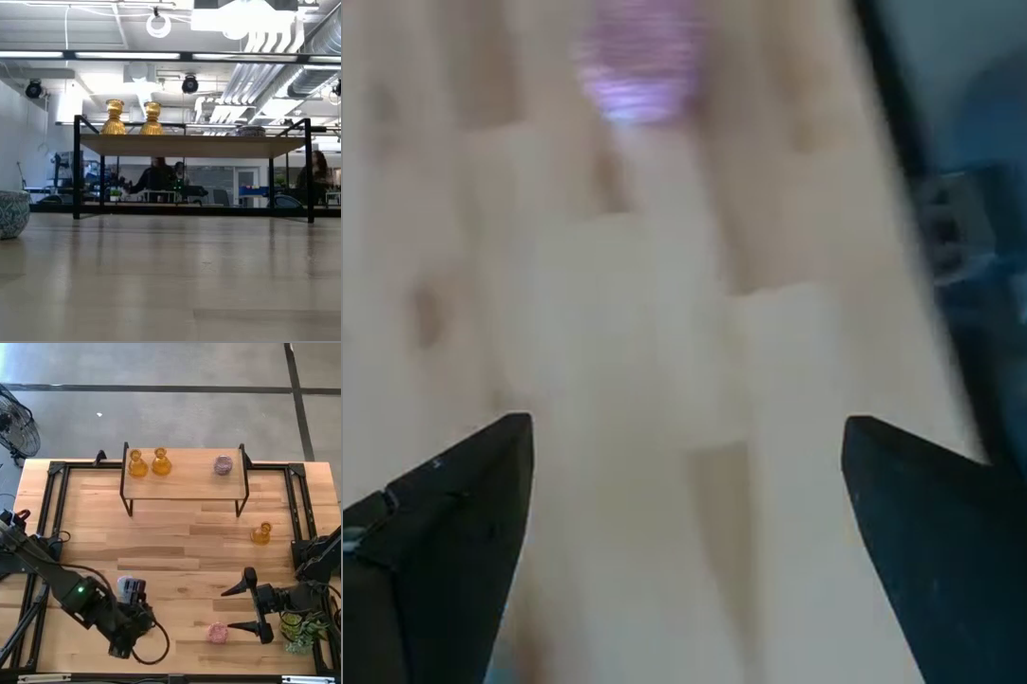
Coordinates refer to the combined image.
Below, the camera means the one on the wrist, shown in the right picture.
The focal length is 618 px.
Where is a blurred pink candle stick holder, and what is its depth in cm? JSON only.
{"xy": [644, 46], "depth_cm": 32.4}
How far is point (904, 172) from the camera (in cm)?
34.8
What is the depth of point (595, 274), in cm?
34.1
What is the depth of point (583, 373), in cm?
33.2
